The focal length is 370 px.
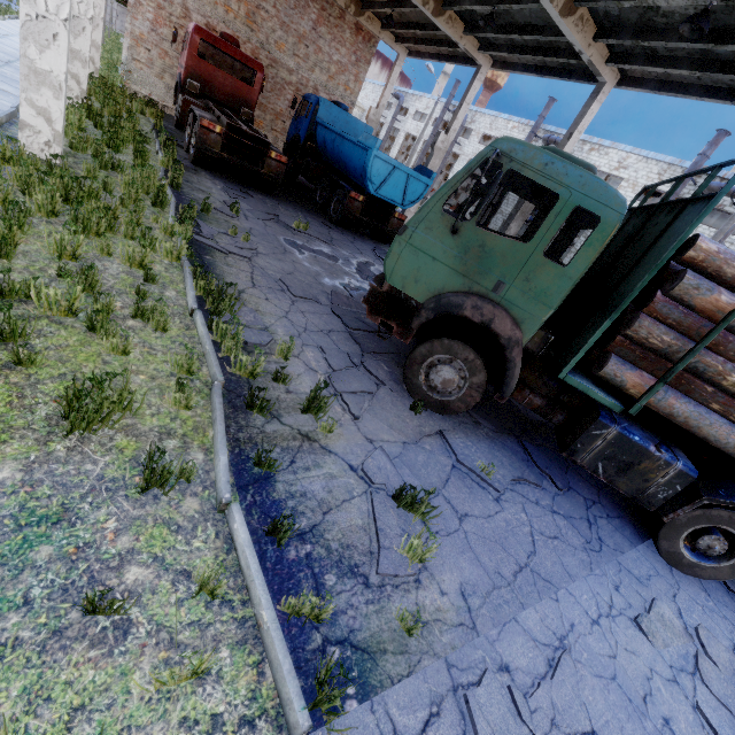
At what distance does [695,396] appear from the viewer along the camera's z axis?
4531 mm

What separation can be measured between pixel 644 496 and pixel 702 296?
8.83ft

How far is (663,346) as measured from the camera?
430 centimetres

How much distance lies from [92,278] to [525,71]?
664 inches

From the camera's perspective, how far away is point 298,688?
7.15 ft

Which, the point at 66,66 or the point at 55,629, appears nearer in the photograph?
the point at 55,629

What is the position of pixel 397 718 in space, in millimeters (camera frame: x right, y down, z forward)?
(199, 2299, 2408)

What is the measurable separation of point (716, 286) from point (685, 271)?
33cm

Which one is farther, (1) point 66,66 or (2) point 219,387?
(1) point 66,66

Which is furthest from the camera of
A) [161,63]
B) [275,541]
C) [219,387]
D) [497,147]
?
[161,63]

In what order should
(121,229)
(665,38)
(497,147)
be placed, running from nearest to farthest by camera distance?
(497,147), (121,229), (665,38)

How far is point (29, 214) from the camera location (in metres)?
5.16

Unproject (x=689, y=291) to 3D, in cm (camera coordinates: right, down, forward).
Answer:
(354, -84, 404)

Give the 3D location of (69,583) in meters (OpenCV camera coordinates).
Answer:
(-1.79, 1.30, 2.21)

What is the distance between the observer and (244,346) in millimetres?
5008

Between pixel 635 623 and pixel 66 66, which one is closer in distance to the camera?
pixel 635 623

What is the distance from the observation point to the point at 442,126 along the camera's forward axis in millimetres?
59000

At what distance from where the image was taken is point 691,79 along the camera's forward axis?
9.79 m

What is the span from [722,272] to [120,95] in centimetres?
1899

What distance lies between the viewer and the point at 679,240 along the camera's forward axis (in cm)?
390

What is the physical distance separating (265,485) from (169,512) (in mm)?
820

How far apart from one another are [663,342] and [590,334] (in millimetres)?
733

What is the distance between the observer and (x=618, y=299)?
14.8 ft
